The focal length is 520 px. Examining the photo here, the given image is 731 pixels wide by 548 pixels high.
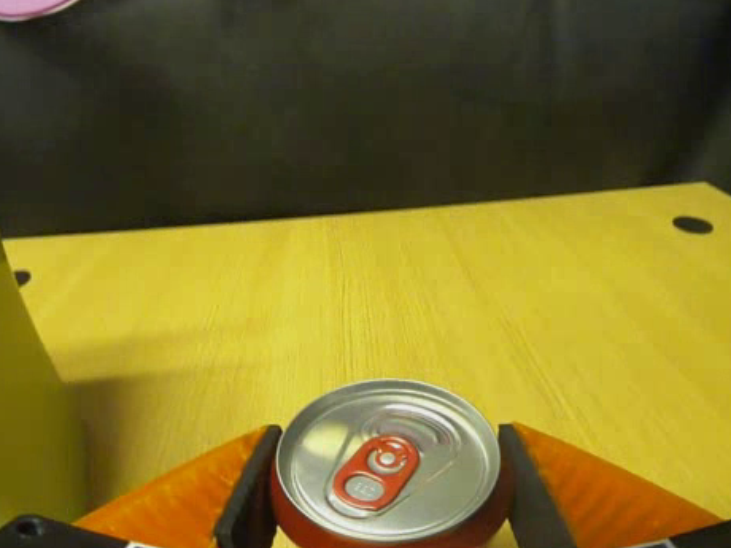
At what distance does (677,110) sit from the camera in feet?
1.877

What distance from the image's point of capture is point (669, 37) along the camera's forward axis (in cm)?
52.1

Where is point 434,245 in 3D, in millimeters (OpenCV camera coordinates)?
(76, -35, 555)

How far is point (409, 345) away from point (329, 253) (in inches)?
7.56

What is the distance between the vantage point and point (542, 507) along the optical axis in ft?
0.344

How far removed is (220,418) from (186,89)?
436 mm

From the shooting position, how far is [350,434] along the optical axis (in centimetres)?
12.7

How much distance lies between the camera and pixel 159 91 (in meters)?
0.545

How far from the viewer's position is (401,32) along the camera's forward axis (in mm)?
526

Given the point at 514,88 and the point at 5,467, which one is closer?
the point at 5,467

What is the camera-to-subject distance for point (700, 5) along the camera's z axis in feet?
1.588

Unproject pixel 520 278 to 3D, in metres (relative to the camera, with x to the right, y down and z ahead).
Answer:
(0.148, 0.007, 0.473)

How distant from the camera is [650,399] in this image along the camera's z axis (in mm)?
307

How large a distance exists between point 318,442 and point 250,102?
535mm

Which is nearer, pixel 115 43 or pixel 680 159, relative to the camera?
pixel 115 43

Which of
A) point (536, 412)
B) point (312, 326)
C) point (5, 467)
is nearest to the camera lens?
point (5, 467)

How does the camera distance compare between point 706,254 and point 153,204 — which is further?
point 153,204

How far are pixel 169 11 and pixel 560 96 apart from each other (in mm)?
503

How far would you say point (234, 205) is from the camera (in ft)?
2.110

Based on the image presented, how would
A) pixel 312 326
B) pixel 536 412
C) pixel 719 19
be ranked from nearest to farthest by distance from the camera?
1. pixel 536 412
2. pixel 312 326
3. pixel 719 19

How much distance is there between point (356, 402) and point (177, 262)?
0.471 meters

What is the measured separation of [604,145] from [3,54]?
83.9cm

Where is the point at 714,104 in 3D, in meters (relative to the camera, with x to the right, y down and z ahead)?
(0.481, -0.252, 0.542)
